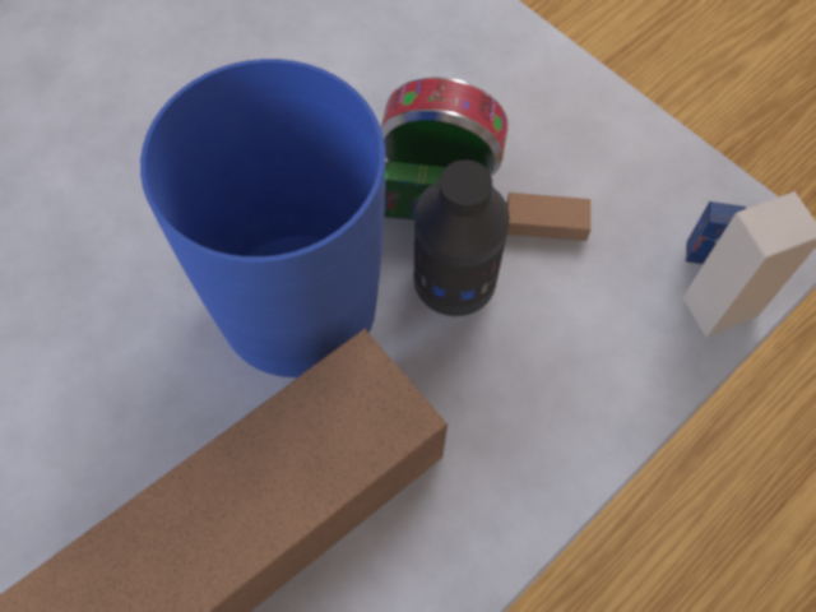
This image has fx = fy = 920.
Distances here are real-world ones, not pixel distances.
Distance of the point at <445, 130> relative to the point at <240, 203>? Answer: ~0.139 m
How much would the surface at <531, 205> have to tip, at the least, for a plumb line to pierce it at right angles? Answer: ~0°
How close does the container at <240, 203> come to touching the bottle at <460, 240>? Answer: ~0.021 m
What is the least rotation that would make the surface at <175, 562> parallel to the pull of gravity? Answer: ~90°
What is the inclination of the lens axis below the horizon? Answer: ~64°
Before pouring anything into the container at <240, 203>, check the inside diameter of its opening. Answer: ~0.117 m
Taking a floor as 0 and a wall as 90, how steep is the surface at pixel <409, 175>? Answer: ~2°
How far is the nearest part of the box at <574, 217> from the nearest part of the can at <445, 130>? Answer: ~0.016 m
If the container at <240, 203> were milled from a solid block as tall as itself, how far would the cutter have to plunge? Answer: ~0.169 m
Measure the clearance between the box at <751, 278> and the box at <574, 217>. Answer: ~0.075 m
